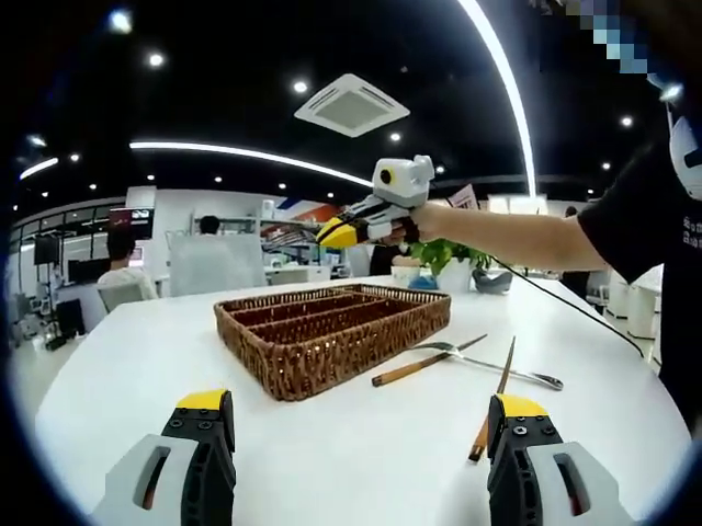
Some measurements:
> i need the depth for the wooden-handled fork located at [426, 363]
about 24.2cm
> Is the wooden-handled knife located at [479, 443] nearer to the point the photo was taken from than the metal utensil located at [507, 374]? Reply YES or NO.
YES
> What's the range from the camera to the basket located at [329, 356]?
about 19.8cm
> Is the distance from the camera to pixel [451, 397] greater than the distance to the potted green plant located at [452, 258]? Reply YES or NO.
NO
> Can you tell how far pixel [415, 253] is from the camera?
about 80.4cm
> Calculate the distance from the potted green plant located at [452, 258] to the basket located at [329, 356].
about 68.6cm
